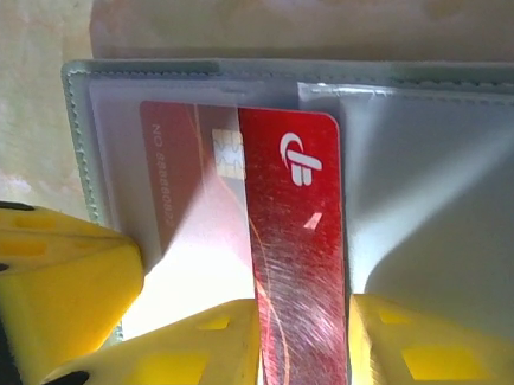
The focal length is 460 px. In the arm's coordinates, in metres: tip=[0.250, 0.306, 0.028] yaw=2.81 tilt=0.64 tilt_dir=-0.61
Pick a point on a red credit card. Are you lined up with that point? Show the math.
Red credit card: pixel (294, 196)
Spot straight below the gripper: (328, 297)
Gap right in the picture ≈ -0.007 m
Gap up in the picture ≈ 0.022 m
Picture right, in the arm's axes = (cos(yaw), sin(yaw)) = (cos(2.81), sin(2.81)) = (-0.946, 0.326)
Picture up, in the arm's axes = (-sin(yaw), cos(yaw)) = (-0.326, -0.946)
Move = gap right × picture right + gap up × picture up = -0.007 × (-0.946, 0.326) + 0.022 × (-0.326, -0.946) = (-0.001, -0.023) m
Goal = tip + move = (0.250, 0.306) + (-0.001, -0.023) = (0.249, 0.283) m
Length of the move = √((-0.001)² + (-0.023)²) = 0.023 m
Lined up (within 0.02 m)? 0.023 ≥ 0.02, so no
